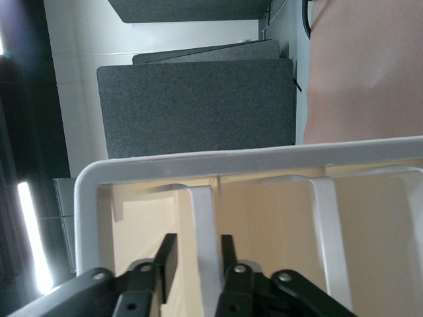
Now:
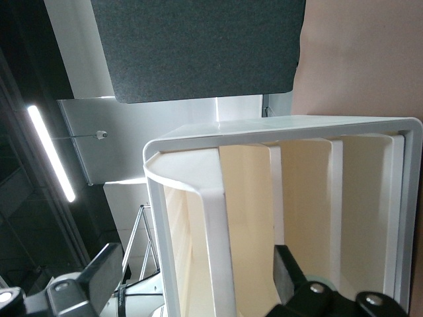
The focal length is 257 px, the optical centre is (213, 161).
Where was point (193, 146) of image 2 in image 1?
[174, 175]
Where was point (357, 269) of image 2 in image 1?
out of view
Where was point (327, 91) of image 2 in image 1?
[353, 138]
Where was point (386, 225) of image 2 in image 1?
out of view
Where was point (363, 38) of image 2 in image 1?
[402, 61]
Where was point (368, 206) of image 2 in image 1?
out of view
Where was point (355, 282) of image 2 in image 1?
out of view
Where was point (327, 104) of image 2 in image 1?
hidden
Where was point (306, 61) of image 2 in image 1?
[317, 114]
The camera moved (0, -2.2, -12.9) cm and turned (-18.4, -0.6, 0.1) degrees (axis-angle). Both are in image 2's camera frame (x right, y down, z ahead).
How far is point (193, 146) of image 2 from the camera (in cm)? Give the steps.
In image 1: (174, 175)
Lens distortion: small
Corrected for the turn = (174, 175) rotated by (18.4, 0.6, -0.1) degrees = (175, 91)
Shift in y = 91 - 146 = -55 px
Pixels from centre = 91 - 161 = -70 px
Depth = (focal length · move down - pixels from centre · move ahead) / shift = (257 · (-2.2) - (-70) · (-12.9)) / (-55) = (-565.4 - 903) / (-55) = -1468.4 / (-55) = 26.7 cm
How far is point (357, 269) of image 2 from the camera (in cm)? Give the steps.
In image 1: out of view, so can't triangulate
Depth by eye ≈ 33.6 cm
